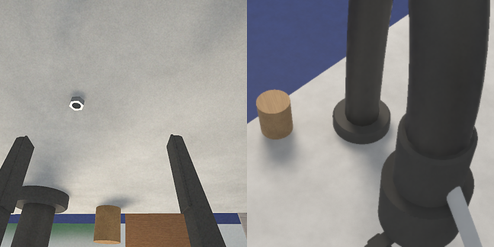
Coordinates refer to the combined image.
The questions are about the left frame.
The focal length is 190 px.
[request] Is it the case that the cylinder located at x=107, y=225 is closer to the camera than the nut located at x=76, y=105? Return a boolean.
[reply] false
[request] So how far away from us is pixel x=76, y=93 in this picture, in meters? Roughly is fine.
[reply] roughly 0.13 m
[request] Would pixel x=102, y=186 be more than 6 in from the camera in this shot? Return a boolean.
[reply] true
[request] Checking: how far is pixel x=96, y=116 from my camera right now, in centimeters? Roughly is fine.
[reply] roughly 15 cm
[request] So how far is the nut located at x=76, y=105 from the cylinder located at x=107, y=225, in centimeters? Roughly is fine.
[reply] roughly 27 cm
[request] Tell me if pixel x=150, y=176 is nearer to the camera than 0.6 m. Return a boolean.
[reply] true
